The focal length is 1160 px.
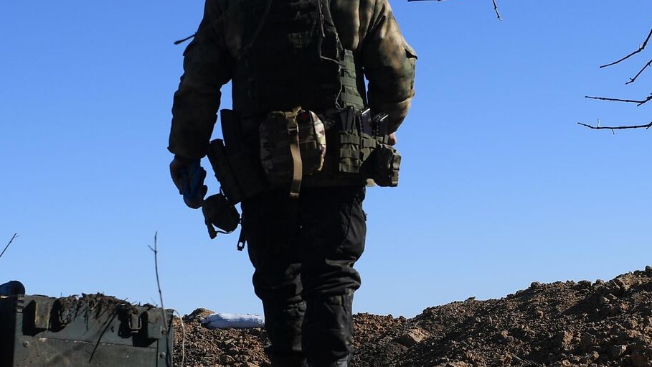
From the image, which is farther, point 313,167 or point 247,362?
point 247,362

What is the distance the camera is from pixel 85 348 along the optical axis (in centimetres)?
507

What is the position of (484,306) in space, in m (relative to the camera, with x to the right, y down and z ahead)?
(1.52, 1.18, 11.17)

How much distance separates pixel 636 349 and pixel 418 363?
5.53 feet

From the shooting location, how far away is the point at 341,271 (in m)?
4.97

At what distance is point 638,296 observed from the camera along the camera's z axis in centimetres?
966

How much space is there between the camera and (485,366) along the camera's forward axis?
8289mm

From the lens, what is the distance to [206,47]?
5297mm

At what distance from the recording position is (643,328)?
871 centimetres

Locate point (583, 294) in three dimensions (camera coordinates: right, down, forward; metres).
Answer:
(2.27, 0.98, 10.30)

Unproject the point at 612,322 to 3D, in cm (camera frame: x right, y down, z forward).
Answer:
(222, 108, 907)

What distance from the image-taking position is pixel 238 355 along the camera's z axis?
9.62 meters

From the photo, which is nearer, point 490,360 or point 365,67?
point 365,67

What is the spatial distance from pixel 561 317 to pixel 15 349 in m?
5.75

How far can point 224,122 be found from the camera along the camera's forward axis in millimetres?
5223

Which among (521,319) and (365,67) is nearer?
(365,67)

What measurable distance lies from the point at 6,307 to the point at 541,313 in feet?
19.4

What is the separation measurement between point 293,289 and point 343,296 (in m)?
0.33

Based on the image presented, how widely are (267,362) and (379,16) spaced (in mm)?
4815

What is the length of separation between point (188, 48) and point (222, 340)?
5194 mm

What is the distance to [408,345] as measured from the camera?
31.8ft
